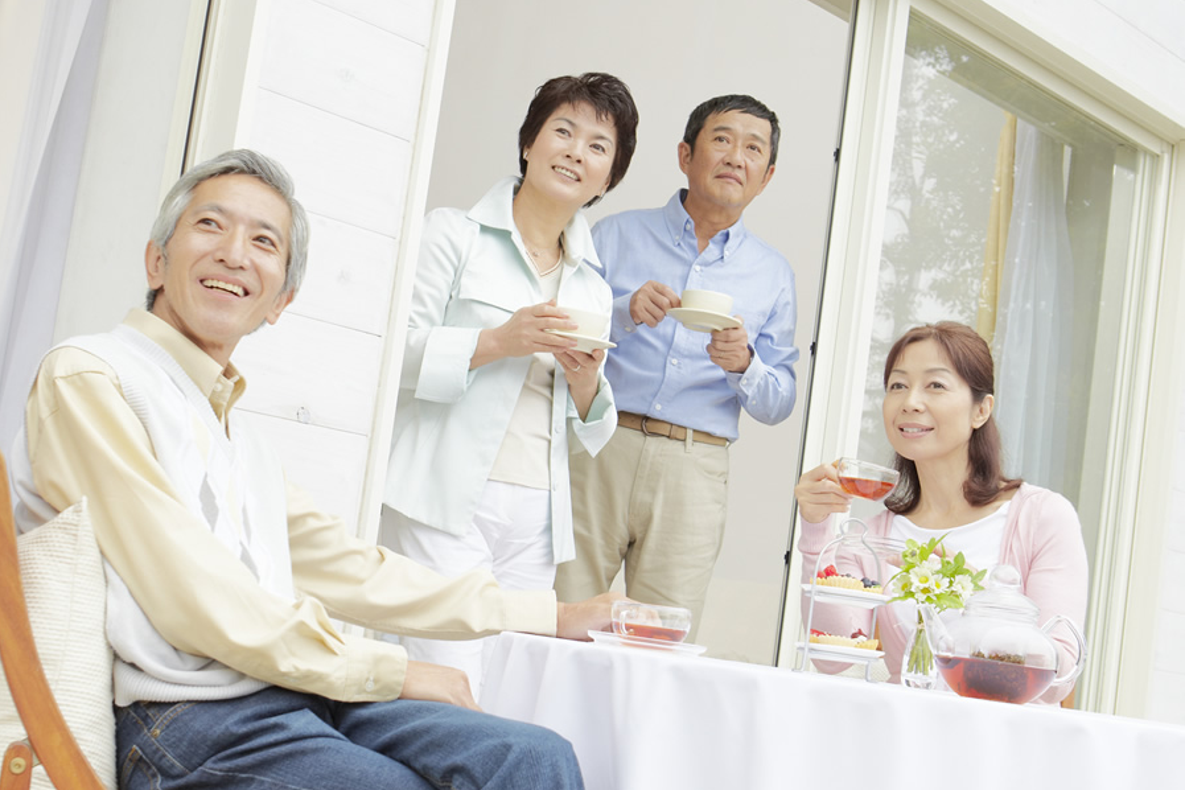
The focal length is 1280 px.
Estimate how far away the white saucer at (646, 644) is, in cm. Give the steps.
Edges: (588, 636), (705, 651)
Physical size ≈ 14.8 cm
Size in the image = √((705 - 588)² + (651 - 636)²) = 118 px
Depth = focal length · physical size / size in the image = 1280 · 14.8 / 118 = 160.5 cm
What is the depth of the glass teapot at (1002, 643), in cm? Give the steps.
Edges: (927, 636), (1083, 636)
Physical size ≈ 17.1 cm
Size in the image = 1083 - 927 = 156 px
Depth = focal length · physical size / size in the image = 1280 · 17.1 / 156 = 140.3 cm
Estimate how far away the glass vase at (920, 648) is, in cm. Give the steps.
Edges: (920, 607), (908, 687)
Physical size ≈ 10.1 cm
Size in the image = √((920 - 908)² + (687 - 607)²) = 81 px
Depth = focal length · physical size / size in the image = 1280 · 10.1 / 81 = 159.6 cm
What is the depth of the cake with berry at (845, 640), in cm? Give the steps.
Edges: (809, 632), (880, 641)
Physical size ≈ 8.9 cm
Size in the image = √((880 - 809)² + (641 - 632)²) = 72 px
Depth = focal length · physical size / size in the image = 1280 · 8.9 / 72 = 158.2 cm
